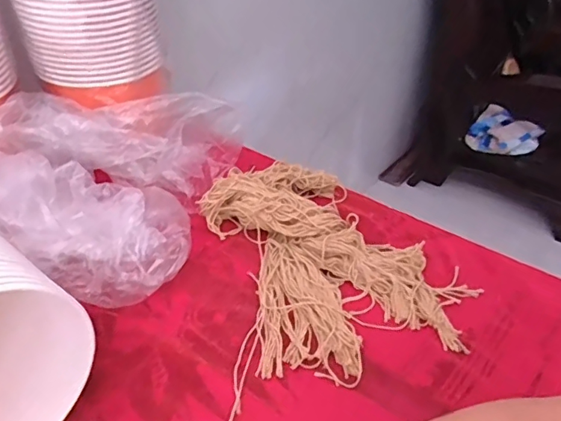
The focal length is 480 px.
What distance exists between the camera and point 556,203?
66.18 inches

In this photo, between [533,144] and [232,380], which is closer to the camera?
[232,380]

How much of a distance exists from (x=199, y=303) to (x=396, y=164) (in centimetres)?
161.9

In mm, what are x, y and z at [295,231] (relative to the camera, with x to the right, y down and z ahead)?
(16, 23, 523)

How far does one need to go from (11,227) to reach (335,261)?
1.005 feet

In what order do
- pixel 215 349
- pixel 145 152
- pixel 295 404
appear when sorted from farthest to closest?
pixel 145 152, pixel 215 349, pixel 295 404

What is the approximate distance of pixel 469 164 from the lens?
187.4 cm

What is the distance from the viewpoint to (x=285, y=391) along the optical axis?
0.409m

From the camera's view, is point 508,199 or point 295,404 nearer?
point 295,404

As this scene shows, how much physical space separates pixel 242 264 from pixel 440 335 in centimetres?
21.6

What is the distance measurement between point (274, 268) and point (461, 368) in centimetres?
20.7

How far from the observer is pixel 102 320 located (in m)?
0.459

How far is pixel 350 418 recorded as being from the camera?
1.294ft

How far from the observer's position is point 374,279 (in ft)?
1.623

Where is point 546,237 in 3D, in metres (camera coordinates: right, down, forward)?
(0.986, 0.098, 1.751)

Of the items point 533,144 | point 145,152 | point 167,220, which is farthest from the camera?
point 533,144

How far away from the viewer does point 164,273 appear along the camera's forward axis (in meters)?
0.493

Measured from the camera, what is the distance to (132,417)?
38.8 cm

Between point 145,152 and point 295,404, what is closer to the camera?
point 295,404

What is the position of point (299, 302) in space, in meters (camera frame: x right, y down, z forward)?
(0.019, 0.090, 0.469)

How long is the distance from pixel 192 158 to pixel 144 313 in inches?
8.91

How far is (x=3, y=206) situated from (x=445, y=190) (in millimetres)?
1823

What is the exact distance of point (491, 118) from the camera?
1.750m
